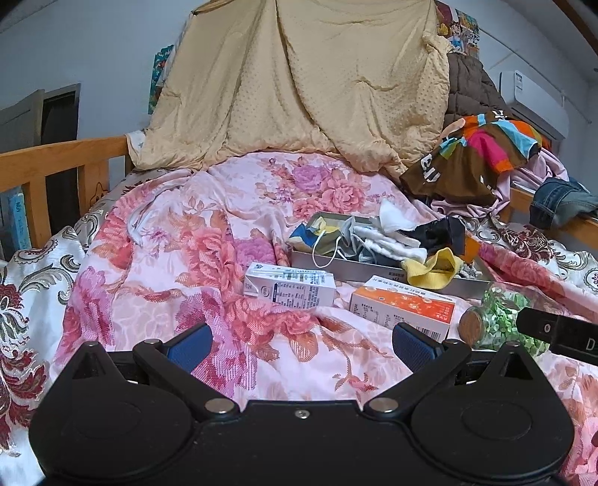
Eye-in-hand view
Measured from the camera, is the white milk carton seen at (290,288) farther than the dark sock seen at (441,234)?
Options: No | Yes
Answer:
No
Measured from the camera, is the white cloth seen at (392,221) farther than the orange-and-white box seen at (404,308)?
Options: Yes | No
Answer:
Yes
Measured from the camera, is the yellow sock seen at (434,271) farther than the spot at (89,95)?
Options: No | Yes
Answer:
No
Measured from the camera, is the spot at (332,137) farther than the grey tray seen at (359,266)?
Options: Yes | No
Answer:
Yes
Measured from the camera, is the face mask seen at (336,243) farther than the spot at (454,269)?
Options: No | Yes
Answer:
Yes
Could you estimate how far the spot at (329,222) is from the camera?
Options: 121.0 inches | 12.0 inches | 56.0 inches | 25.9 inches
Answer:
25.9 inches
